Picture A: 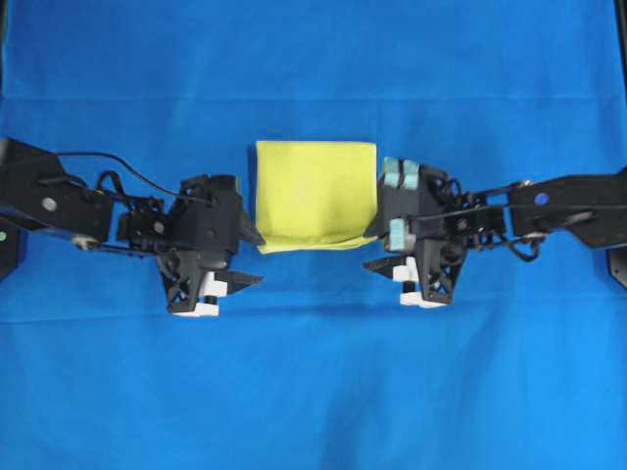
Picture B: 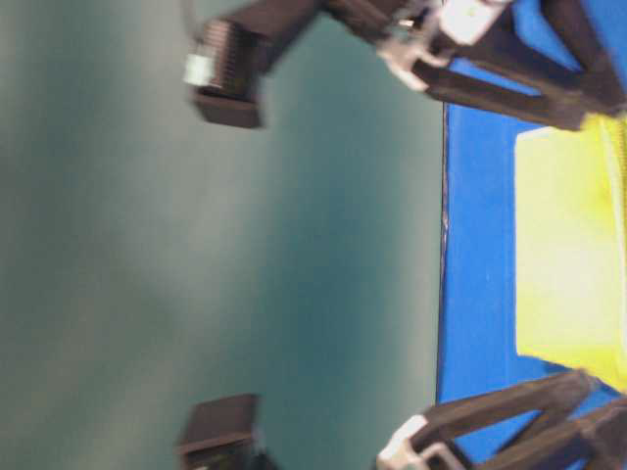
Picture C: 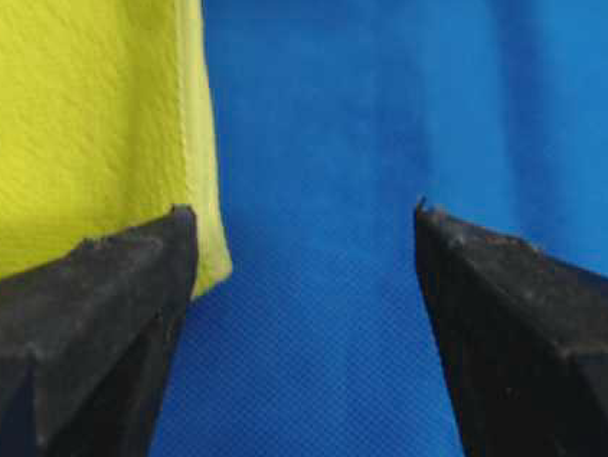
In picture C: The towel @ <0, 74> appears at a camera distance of 19.9 centimetres.
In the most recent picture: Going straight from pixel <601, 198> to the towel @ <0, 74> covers 13.9 centimetres.
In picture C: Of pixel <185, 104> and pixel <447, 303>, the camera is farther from pixel <185, 104>.
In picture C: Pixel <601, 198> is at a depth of 21.3 centimetres.
